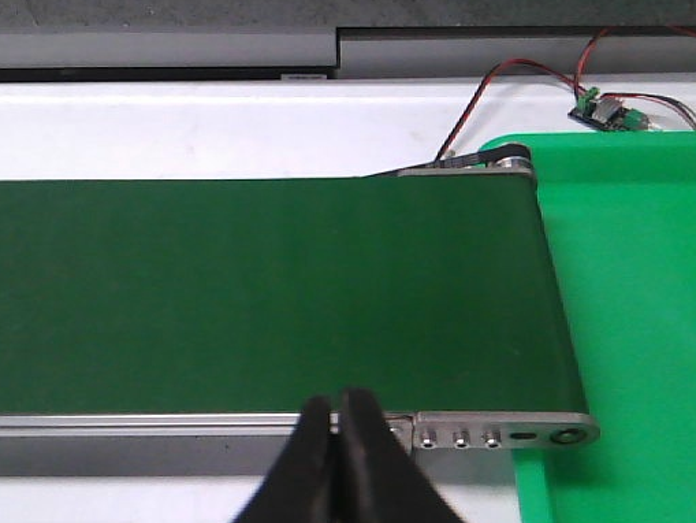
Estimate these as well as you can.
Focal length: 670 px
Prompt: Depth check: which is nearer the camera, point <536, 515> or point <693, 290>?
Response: point <536, 515>

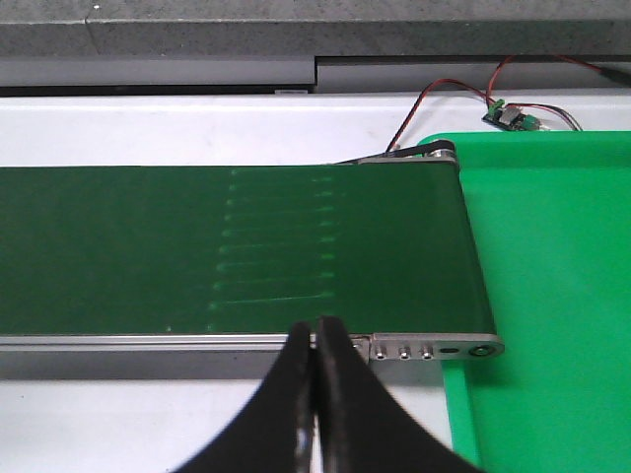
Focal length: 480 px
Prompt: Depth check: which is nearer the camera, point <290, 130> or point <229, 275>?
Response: point <229, 275>

